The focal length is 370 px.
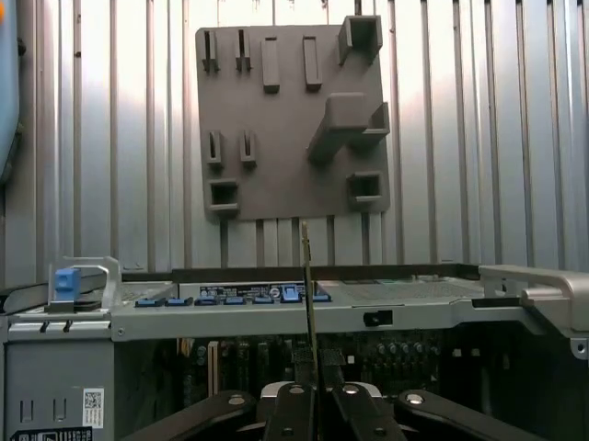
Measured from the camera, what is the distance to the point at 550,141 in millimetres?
434

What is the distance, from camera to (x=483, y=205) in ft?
1.39

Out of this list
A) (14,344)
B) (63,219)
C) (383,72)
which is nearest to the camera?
(14,344)

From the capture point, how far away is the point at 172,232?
1.312 feet

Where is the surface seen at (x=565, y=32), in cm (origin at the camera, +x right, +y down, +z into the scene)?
(33.3, -23.7, 44.2)

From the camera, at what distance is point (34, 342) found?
229 millimetres

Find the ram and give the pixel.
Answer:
[307,276]

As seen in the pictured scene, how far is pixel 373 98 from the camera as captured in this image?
414 millimetres

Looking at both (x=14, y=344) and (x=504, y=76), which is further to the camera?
(x=504, y=76)

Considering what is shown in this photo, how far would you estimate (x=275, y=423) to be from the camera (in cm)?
9.3

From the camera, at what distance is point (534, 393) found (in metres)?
0.32

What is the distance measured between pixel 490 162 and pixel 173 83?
37.7 centimetres

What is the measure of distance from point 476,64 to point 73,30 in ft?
1.53

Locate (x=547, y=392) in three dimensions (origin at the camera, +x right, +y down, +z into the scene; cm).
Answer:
(21.2, 14.0, 30.1)

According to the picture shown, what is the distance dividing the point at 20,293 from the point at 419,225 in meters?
0.38

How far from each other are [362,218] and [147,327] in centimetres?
26.2

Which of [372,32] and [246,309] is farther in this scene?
[372,32]

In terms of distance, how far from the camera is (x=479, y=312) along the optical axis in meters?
0.26
